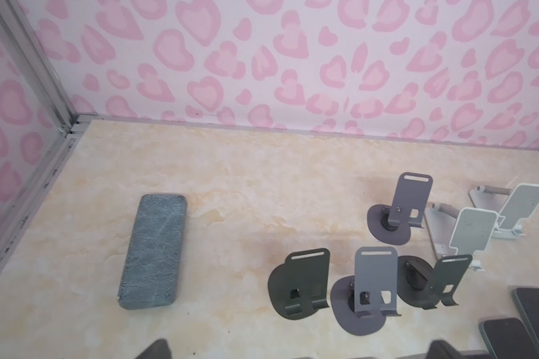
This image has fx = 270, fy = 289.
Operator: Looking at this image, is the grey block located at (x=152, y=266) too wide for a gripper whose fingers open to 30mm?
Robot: yes
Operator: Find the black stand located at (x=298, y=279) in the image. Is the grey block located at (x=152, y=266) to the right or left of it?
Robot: left
